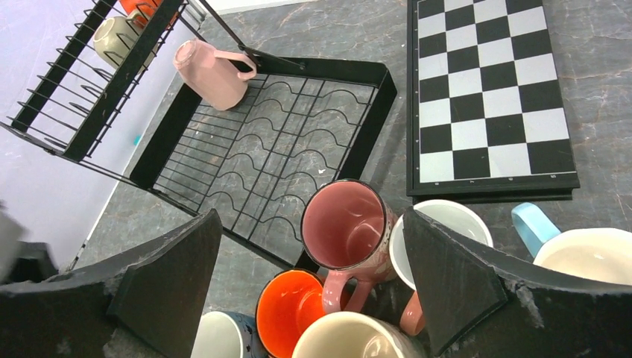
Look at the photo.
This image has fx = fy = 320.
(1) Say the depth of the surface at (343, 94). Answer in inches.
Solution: From where the picture was taken, the surface at (343, 94) is about 19 in away.
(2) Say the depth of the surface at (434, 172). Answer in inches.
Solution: From where the picture was taken, the surface at (434, 172) is about 14 in away.
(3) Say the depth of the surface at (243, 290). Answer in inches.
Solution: From where the picture was taken, the surface at (243, 290) is about 18 in away.
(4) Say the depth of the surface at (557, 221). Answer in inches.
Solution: From where the picture was taken, the surface at (557, 221) is about 13 in away.
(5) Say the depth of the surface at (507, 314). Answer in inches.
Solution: From where the picture was taken, the surface at (507, 314) is about 3 in away.
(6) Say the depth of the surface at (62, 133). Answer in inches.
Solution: From where the picture was taken, the surface at (62, 133) is about 27 in away.
